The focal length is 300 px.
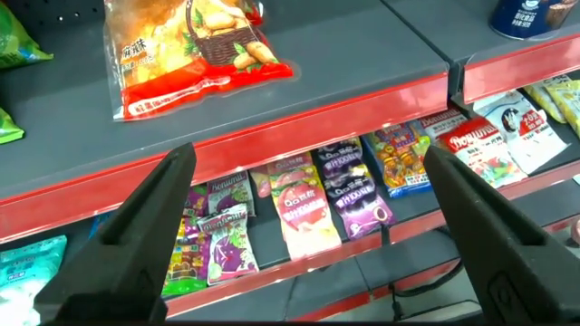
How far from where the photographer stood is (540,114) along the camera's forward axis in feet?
2.463

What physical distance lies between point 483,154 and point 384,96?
537 mm

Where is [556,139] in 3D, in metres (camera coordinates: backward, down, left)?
(-0.721, -0.067, -0.642)

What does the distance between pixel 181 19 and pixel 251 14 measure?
0.130m

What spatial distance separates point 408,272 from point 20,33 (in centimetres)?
104.8

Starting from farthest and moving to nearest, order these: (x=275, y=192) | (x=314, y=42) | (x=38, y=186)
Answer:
1. (x=275, y=192)
2. (x=314, y=42)
3. (x=38, y=186)

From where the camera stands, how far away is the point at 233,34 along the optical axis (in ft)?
0.945

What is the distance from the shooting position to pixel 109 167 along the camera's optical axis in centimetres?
27.9

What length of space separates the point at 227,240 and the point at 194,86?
0.406 m

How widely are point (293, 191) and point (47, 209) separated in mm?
449

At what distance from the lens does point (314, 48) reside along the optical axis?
348mm

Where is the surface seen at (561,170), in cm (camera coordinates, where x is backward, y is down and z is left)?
(-71.2, 0.7, -64.5)

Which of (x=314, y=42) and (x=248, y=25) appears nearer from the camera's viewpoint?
(x=248, y=25)

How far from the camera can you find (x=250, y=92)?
0.310 m

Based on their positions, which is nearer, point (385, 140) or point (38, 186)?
point (38, 186)

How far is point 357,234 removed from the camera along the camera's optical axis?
0.635m

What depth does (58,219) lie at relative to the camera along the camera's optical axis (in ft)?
0.962

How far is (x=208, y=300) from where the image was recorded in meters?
0.629

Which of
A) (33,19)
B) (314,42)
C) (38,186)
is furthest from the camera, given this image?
(33,19)

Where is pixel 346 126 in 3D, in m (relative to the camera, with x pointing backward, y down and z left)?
(-0.303, -0.042, -0.058)

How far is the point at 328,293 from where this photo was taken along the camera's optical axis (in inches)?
36.92

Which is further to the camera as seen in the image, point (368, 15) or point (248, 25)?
point (368, 15)

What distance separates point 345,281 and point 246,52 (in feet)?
2.755
